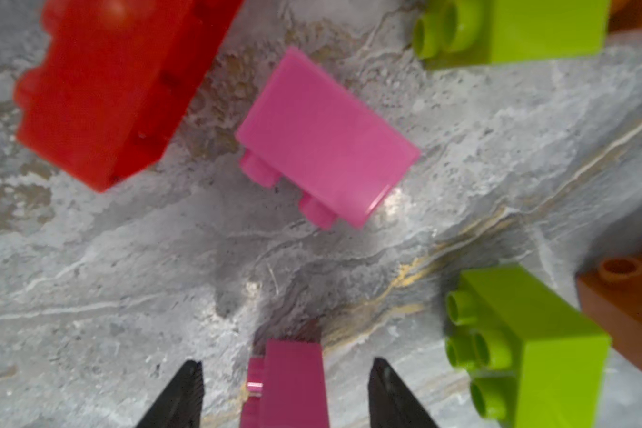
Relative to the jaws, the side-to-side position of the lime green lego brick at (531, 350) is 57 mm to the right.
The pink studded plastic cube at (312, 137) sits 70 mm from the gripper's fingertips.
